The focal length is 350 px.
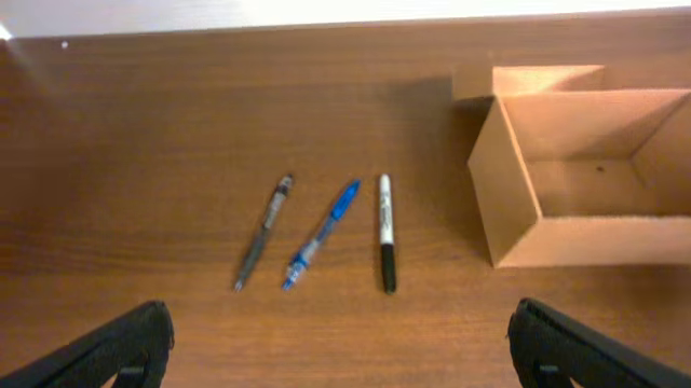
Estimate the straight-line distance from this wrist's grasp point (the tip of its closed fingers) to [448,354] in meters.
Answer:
0.244

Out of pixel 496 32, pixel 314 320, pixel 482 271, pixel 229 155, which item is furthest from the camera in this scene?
pixel 496 32

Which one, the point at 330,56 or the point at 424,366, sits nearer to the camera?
the point at 424,366

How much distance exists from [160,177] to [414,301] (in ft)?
1.043

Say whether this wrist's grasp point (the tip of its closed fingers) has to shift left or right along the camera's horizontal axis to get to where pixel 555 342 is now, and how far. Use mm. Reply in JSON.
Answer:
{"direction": "right", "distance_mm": 46}

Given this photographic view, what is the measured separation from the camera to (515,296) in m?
0.323

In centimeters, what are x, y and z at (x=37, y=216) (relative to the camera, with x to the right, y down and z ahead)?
(-34.3, 2.3, 38.6)

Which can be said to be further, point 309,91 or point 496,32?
point 496,32

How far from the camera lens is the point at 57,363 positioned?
0.062 m

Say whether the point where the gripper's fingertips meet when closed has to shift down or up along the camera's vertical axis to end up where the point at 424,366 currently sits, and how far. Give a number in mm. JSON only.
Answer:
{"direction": "down", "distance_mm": 111}

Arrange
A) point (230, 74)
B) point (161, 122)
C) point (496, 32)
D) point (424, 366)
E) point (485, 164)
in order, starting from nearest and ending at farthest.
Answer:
point (424, 366) → point (485, 164) → point (161, 122) → point (230, 74) → point (496, 32)

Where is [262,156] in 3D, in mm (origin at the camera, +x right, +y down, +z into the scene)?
(-100, -46, 423)

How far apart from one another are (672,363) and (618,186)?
18.1 cm

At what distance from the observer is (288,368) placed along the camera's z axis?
296 mm

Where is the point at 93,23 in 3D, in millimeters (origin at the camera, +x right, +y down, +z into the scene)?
(-414, -282, 569)

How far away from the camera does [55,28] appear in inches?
22.65

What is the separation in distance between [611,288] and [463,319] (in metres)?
0.146

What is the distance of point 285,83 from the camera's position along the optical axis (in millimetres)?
497

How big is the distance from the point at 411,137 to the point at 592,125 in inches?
7.50

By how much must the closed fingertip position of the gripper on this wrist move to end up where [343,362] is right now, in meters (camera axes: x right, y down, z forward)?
(-0.001, 0.109, 0.202)

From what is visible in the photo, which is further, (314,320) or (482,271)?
(482,271)

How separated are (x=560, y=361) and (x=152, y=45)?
661mm

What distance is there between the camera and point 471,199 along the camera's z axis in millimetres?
383

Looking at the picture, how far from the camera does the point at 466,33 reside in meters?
0.550

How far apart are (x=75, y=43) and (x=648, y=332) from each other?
0.841 metres

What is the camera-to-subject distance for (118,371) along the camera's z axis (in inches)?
2.90

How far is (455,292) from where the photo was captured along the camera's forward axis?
12.86 inches
